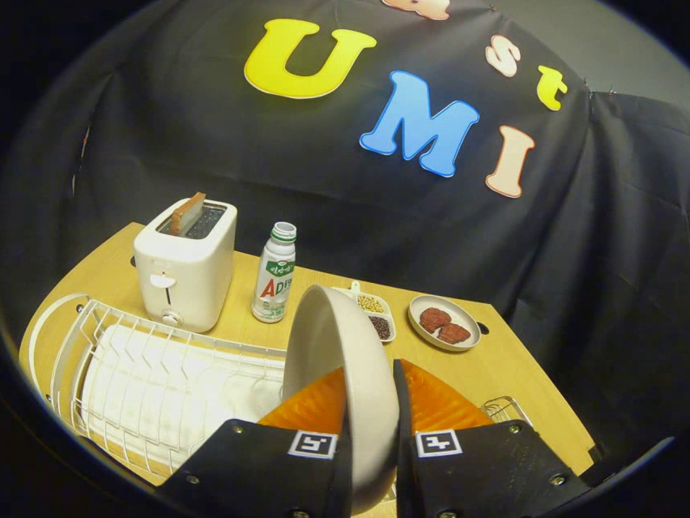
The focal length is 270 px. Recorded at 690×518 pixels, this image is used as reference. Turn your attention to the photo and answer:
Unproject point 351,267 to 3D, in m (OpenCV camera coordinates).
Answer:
(0.022, 0.033, 0.864)

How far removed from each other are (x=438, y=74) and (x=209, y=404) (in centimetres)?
103.8

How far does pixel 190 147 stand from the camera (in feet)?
1.861

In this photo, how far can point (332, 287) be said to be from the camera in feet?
1.991

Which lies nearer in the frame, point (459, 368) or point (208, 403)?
point (208, 403)

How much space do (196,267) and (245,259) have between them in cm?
31.5

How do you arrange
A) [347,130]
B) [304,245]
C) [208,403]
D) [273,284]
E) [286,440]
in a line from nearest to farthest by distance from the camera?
1. [286,440]
2. [208,403]
3. [273,284]
4. [347,130]
5. [304,245]

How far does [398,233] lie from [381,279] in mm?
193

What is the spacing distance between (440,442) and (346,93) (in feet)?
2.611

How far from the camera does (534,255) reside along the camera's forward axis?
0.942 metres

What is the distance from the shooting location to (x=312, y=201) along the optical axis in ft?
2.414

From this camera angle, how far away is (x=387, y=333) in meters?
0.514

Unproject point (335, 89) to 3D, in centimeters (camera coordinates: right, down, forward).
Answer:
(-4.4, -52.8, 58.5)

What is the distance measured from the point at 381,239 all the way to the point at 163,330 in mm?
677

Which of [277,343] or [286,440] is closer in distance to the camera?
[286,440]

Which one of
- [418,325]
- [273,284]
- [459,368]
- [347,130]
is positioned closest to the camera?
[273,284]

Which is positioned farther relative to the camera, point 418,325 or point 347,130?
point 347,130

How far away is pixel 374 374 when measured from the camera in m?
0.099

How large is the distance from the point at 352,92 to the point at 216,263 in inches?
24.29

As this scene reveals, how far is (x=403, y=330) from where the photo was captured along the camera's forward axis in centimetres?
55.2

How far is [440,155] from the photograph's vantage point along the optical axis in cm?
73.7

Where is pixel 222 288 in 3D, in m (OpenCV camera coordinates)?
(-0.213, 0.056, 0.422)

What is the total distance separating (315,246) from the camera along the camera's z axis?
2.639 ft
